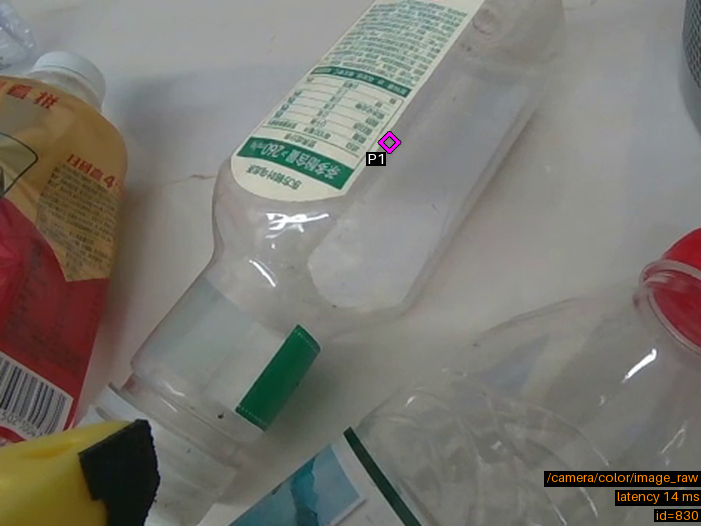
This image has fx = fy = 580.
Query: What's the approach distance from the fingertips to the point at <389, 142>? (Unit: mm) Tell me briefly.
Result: About 85 millimetres.
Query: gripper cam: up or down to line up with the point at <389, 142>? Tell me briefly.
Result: Go up to aim at the point at <389, 142>.
